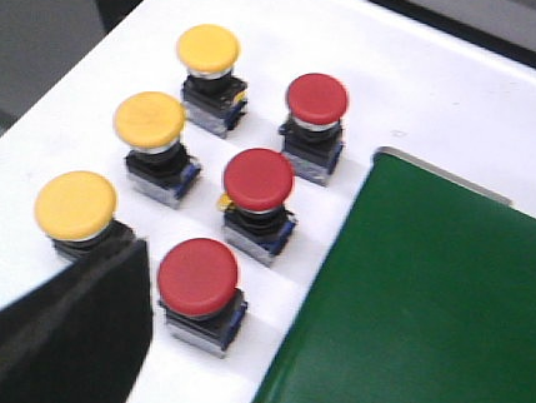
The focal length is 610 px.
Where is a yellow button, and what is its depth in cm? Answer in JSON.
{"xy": [76, 204], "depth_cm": 31.0}
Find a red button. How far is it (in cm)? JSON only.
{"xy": [198, 273], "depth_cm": 29.6}
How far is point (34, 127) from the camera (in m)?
0.416
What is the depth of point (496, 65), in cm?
49.8
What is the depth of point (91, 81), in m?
0.443
